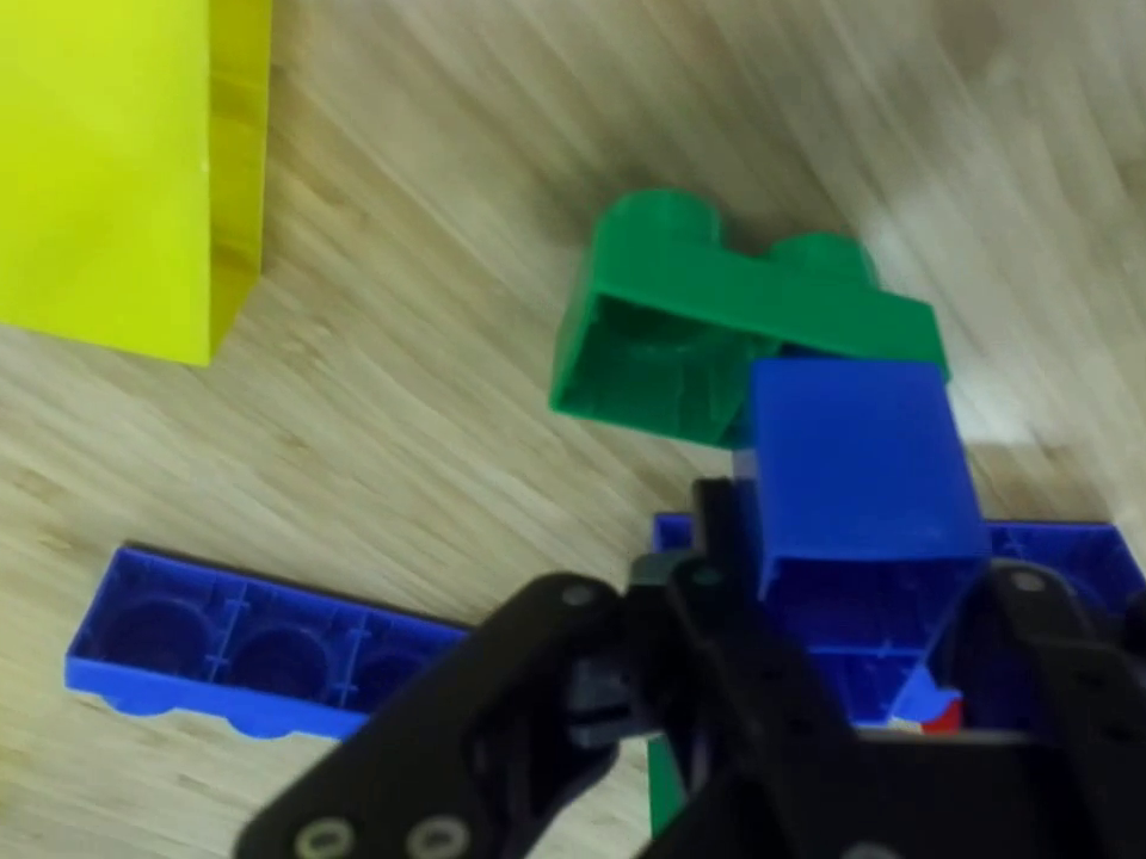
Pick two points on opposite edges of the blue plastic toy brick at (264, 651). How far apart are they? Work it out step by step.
True span ≈ 4.1 cm
Opposite edges: (244, 733), (281, 585)
Span in the image = √((281 − 244)² + (733 − 585)²) = 153 px
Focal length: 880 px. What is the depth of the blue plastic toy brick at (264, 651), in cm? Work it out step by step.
Depth = focal length × true span / span in the image = 880 × 4.1 / 153 = 23.6 cm
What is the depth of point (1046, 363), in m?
0.202
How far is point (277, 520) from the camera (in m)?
0.227
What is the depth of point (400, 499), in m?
0.224
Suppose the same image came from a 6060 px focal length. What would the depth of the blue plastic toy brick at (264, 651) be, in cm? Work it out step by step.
Depth = focal length × true span / span in the image = 6060 × 4.1 / 153 = 162.4 cm
